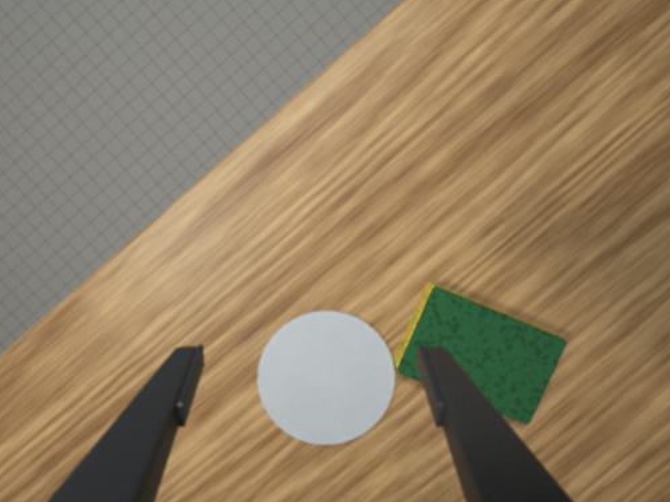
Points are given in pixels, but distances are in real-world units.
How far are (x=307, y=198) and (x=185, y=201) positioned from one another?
0.294 feet

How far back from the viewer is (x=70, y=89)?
109.8 cm

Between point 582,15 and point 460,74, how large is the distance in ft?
0.320

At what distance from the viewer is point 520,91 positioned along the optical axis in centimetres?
41.8

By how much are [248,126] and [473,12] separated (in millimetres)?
773

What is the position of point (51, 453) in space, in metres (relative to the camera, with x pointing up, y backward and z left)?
(-0.154, -0.428, 0.216)

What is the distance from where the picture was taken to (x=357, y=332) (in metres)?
0.427

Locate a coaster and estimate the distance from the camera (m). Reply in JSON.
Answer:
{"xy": [326, 376], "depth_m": 0.430}

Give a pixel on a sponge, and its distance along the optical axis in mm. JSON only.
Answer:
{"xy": [484, 348], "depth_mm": 412}

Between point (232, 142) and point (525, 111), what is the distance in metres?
0.798

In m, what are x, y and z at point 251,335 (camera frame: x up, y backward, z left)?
(-0.064, -0.427, 0.063)

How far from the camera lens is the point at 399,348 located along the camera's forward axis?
428 millimetres

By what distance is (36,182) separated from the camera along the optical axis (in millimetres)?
1114

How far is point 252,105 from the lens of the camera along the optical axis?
112.3 cm

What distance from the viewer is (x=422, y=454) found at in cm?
44.6

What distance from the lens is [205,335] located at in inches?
16.71
